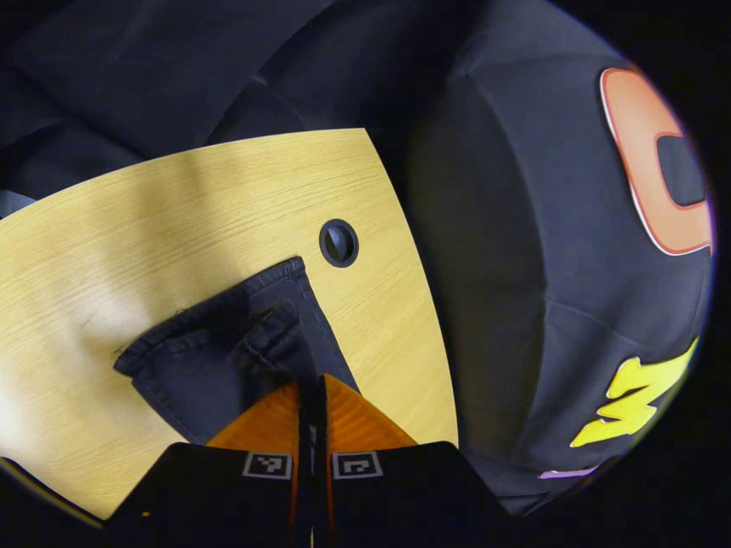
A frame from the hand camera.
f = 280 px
> Find the depth of pixel 329,340.
About 26.3 centimetres from the camera.
> what depth is pixel 511,127 at
Somewhere near 23.3 centimetres.
> Report the depth value at pixel 439,119.
Close to 27.8 centimetres.
> When you look at this photo, can you tell me which of the two, pixel 190,389 or pixel 258,225, is positioned farther away from the camera that took it?
Pixel 258,225 is further.
